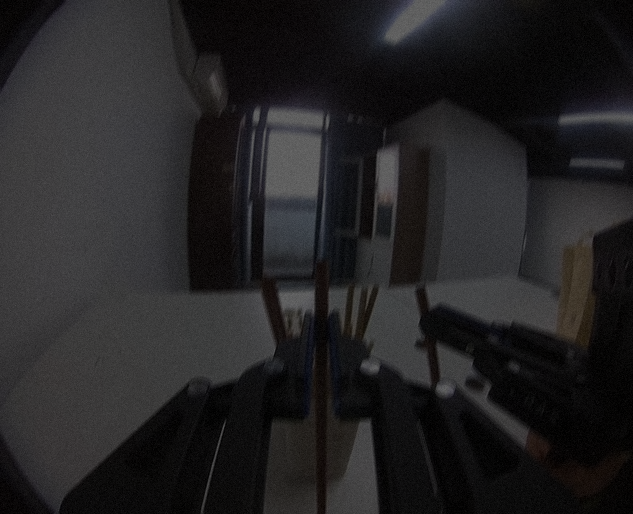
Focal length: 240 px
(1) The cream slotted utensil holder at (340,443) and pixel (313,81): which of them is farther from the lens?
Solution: Comparing the cream slotted utensil holder at (340,443) with pixel (313,81), the object at greater depth is pixel (313,81).
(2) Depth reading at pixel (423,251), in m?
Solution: The distance between the lens and pixel (423,251) is 2.42 m.
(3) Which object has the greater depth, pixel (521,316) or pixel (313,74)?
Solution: Between pixel (313,74) and pixel (521,316), the one that lies farther from the camera is pixel (313,74).
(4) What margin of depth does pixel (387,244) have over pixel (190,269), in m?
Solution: Behind pixel (190,269), at a greater camera distance, sits pixel (387,244), by 0.36 m.
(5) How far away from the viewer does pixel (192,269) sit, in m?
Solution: In this image, the depth of pixel (192,269) is roughly 2.07 m.
